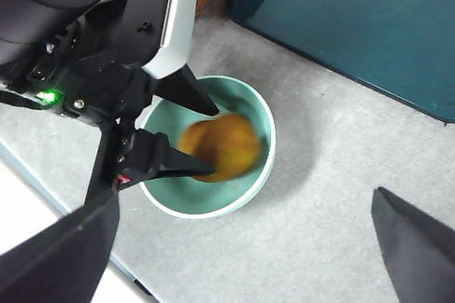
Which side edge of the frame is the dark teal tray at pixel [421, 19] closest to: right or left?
right
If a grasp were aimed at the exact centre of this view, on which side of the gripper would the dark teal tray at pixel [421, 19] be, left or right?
right
